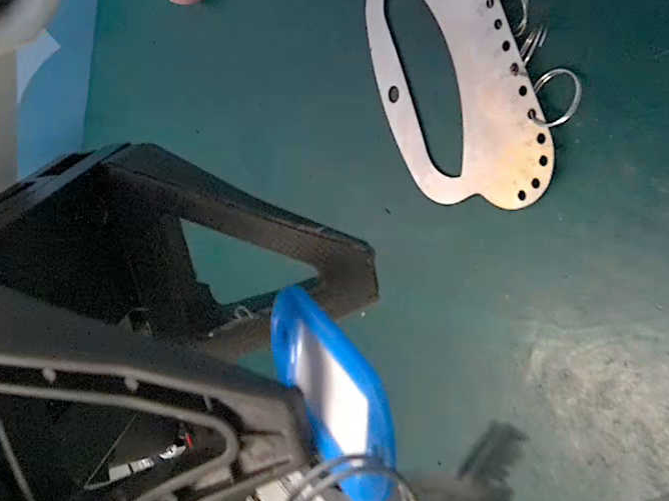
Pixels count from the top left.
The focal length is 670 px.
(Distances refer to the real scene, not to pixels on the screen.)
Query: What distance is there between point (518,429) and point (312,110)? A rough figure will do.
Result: 8 inches
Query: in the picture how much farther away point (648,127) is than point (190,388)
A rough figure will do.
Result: 5 inches
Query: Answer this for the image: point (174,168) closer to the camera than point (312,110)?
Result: yep
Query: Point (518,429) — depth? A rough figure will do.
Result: 12 inches
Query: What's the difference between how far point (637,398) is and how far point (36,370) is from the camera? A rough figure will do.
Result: 5 inches
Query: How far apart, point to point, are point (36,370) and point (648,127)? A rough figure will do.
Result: 9 inches
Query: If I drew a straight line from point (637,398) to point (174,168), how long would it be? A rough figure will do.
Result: 8 inches
